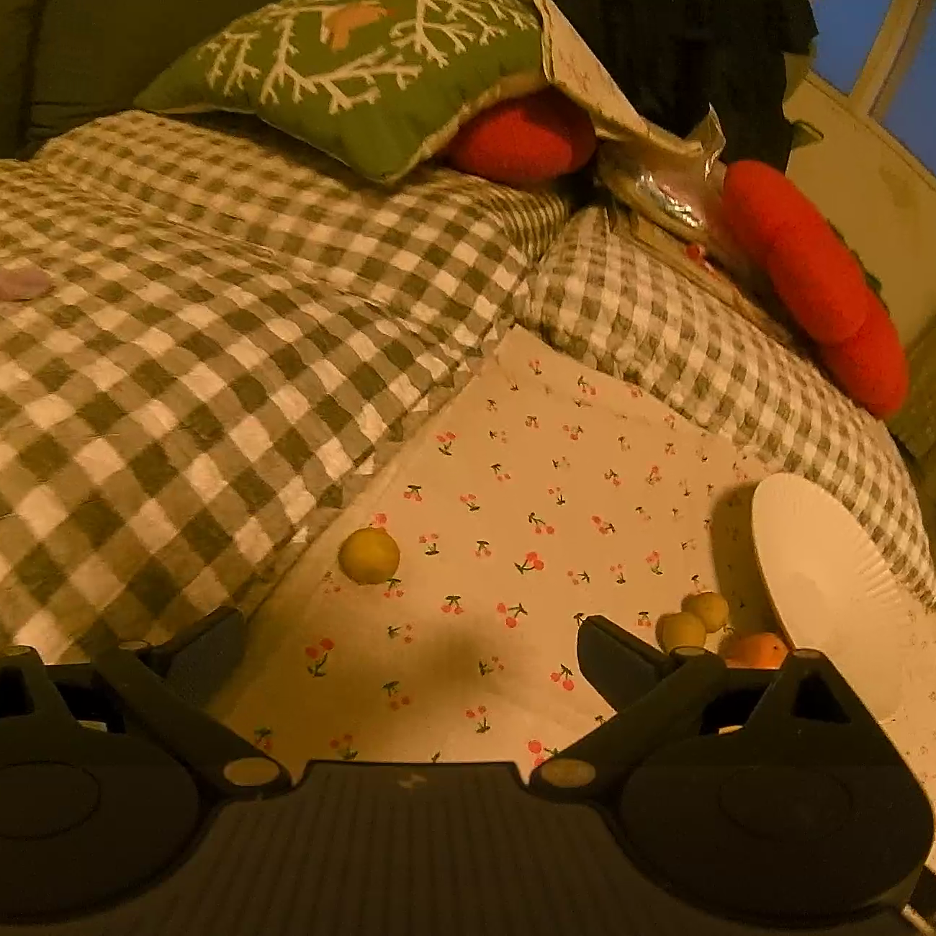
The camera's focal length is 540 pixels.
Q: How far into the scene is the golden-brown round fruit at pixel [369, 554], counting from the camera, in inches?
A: 9.4 inches.
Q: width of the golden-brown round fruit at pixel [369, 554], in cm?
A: 2.8 centimeters.
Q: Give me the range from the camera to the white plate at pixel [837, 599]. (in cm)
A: 32.2 centimeters.
